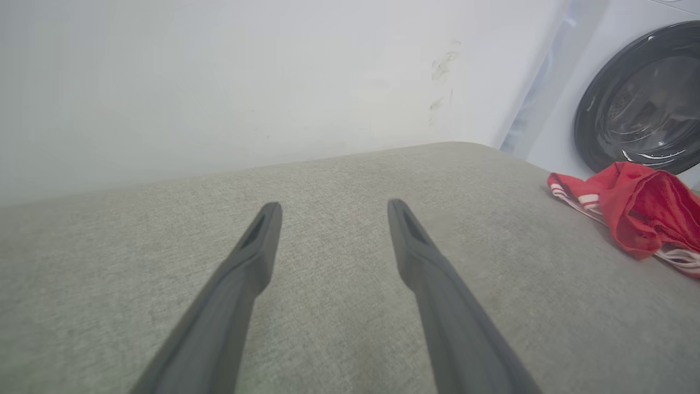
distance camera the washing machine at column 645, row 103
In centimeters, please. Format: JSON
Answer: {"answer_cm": 72.8}
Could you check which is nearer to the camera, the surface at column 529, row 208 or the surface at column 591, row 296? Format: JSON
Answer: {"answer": "surface at column 591, row 296"}
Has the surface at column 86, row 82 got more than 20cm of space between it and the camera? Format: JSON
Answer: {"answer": true}
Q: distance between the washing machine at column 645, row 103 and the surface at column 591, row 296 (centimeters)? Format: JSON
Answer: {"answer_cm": 92.9}
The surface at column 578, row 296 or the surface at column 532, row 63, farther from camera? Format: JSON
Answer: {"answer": "surface at column 532, row 63"}
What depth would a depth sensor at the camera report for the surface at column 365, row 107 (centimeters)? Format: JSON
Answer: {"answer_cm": 55.0}
